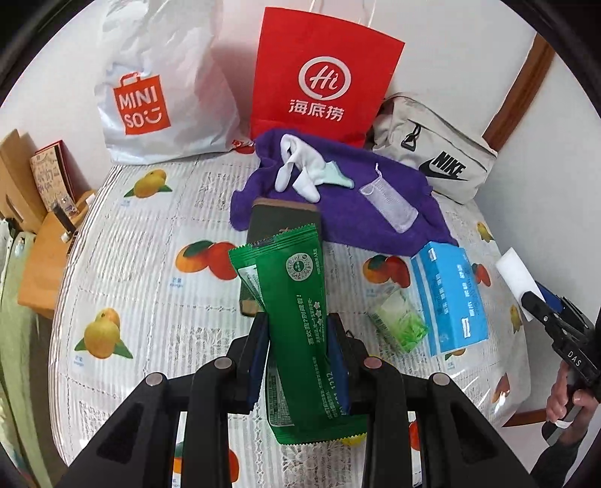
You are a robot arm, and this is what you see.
The depth of point <384, 153> is 44 cm.
Looking at point <153, 88> and point <231, 384>, what sits nearer the lens is point <231, 384>.
Straight-line distance, point <384, 153> to point <426, 354>: 40 cm.
Relative to the camera, point <426, 354> sits at a depth of 27 cm.
The distance from the camera to point <362, 187> exceeds that to point <369, 270> by 7 cm.
Along the camera's viewing axis, point <304, 265> is 12 cm out.
